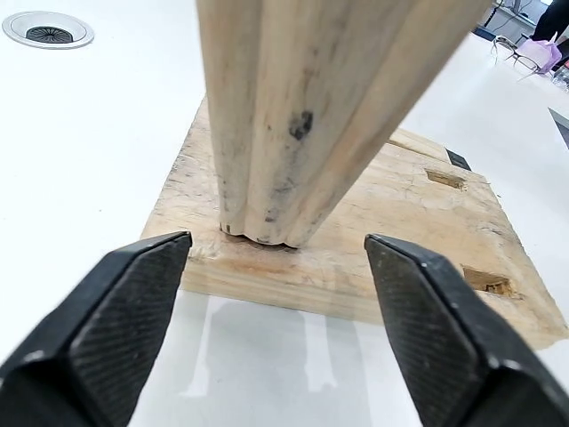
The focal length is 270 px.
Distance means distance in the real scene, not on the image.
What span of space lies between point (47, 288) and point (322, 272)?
0.11m

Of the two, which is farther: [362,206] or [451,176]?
[451,176]

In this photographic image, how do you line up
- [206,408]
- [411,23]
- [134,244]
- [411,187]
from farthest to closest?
[411,187], [206,408], [134,244], [411,23]

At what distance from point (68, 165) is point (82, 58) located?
0.12 metres

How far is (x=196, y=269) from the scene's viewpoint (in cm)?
11.0

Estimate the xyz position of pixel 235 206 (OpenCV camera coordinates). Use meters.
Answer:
(-0.017, -0.007, 0.096)

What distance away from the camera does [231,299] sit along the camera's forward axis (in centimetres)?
12.7

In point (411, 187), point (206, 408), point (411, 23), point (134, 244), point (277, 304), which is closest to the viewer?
point (411, 23)

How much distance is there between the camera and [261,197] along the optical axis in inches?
3.42

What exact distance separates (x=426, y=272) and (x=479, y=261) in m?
0.10

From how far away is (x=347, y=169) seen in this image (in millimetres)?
76

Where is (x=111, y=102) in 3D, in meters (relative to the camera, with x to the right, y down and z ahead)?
(-0.119, -0.086, 0.186)

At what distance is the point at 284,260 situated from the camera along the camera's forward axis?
115 millimetres

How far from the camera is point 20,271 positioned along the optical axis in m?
0.11

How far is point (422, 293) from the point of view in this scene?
0.208 feet

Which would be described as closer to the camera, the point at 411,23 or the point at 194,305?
the point at 411,23

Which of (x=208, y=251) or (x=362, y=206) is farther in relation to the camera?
(x=362, y=206)

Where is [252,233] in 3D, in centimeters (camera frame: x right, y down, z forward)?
(-1.2, 0.2, 10.6)

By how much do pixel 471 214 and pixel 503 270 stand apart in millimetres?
38

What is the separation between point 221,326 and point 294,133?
0.09m

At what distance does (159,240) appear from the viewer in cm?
8.1

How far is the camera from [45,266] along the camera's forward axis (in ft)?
0.37

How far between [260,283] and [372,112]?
78 mm
